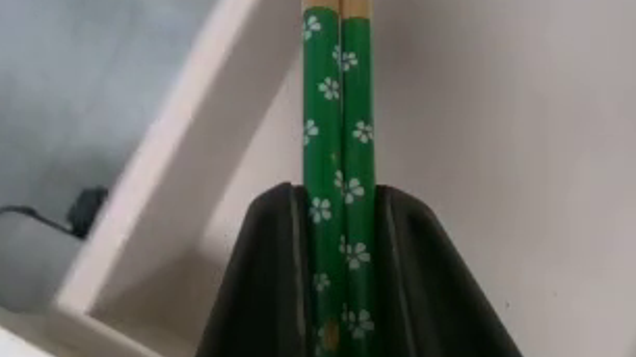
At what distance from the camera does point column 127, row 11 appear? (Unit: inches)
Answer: 38.2 in
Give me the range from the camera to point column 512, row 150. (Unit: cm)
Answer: 51.5 cm
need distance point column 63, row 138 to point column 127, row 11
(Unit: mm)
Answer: 202 mm
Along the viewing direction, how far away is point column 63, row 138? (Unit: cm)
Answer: 94.1 cm
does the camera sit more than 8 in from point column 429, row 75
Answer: yep
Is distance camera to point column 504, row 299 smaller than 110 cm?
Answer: yep
